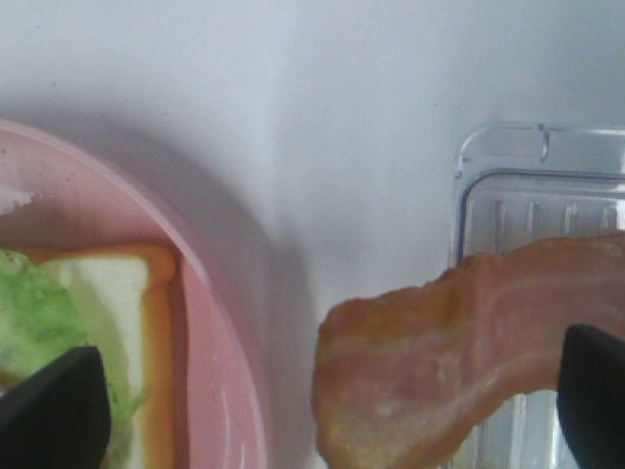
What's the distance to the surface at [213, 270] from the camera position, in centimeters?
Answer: around 19.0 cm
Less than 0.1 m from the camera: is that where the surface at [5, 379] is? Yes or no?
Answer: no
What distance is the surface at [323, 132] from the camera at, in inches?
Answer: around 7.7 in
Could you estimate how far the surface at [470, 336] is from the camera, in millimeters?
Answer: around 140 mm
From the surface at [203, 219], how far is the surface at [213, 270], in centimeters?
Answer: around 2.3 cm
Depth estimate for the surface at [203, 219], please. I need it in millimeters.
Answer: around 205 mm
